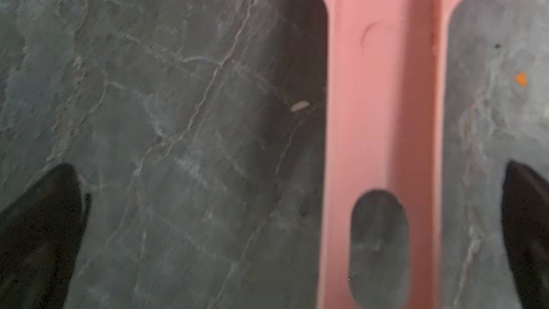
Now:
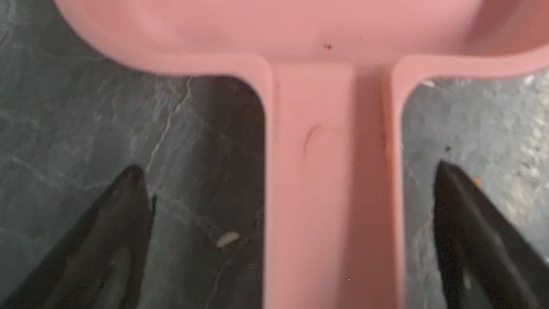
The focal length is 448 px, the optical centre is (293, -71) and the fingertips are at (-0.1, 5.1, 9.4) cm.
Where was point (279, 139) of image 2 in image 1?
[339, 37]
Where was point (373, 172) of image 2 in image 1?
[421, 65]
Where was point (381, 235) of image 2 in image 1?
[424, 118]
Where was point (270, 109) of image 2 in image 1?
[332, 10]
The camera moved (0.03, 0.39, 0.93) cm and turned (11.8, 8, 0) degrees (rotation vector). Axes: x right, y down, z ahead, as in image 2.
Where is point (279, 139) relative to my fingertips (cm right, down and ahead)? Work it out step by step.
In image 1: (339, 37)
Lens distortion: small
Without the rotation = (339, 37) rotated by (-11.8, -8, 0) degrees = (277, 141)
Disparity in x = 277 - 279 = -2 px, too small to triangulate
Estimated depth: about 8.6 cm
Right of the camera: about -0.3 cm
Down from the camera: about 3.8 cm
Offset = (right, down, depth) - fingertips = (-0.3, 3.8, 8.6) - (-0.1, 5.1, 9.4) = (-0.2, -1.3, -0.8) cm
Would closing now pinch that exact spot? maybe
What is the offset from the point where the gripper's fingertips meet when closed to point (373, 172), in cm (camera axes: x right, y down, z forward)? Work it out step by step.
In image 1: (421, 65)
Lens distortion: small, but non-square pixels can throw off triangulation
Estimated depth: about 8.4 cm
Right of the camera: about 1.5 cm
Down from the camera: about 4.3 cm
Offset = (right, down, depth) - fingertips = (1.5, 4.3, 8.4) - (-0.1, 5.1, 9.4) = (1.6, -0.8, -1.0) cm
Would closing now pinch that exact spot? maybe
